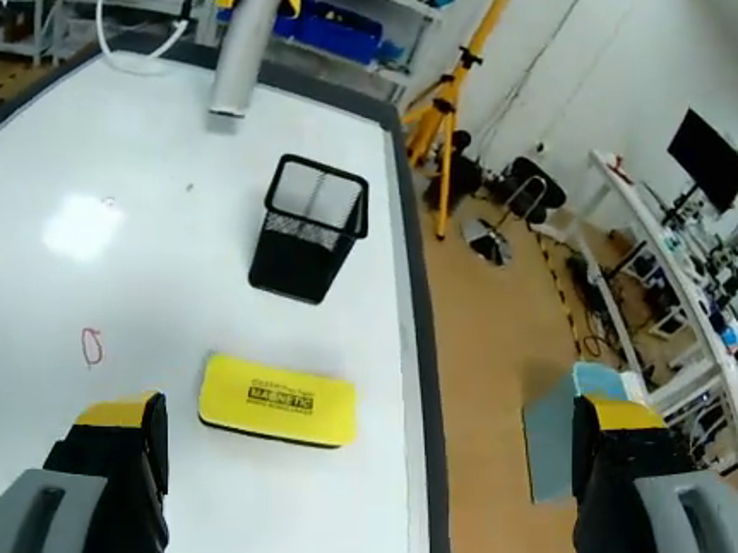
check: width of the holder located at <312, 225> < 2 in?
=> No
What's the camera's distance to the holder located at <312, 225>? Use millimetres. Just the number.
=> 255
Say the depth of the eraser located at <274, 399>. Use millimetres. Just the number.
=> 224
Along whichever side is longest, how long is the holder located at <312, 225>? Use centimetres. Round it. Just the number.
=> 12
